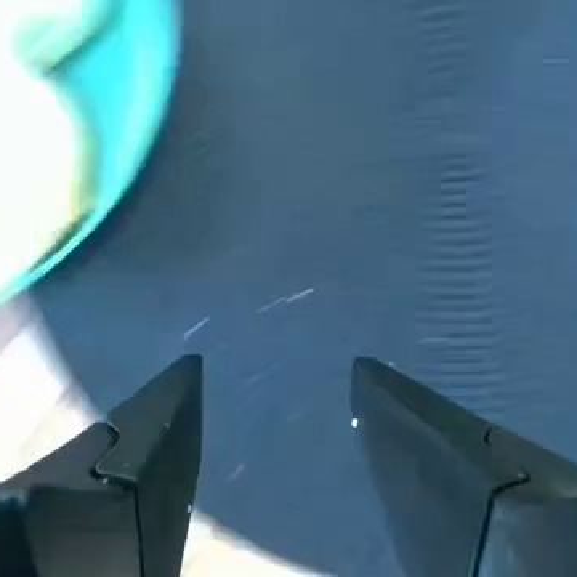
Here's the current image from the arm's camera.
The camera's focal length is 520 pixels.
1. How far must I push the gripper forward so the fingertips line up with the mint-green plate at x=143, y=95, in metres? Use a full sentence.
The fingertips would draw even with the mint-green plate at x=143, y=95 after a forward move of 0.124 metres.
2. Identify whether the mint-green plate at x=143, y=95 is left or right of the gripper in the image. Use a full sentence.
Aligning the TCP with the mint-green plate at x=143, y=95 requires a shift to the left.
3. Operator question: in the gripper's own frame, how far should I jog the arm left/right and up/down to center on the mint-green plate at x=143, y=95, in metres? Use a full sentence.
To center the mint-green plate at x=143, y=95 on the tool axis, the gripper moves 0.049 metres to the left and 0.059 metres up.
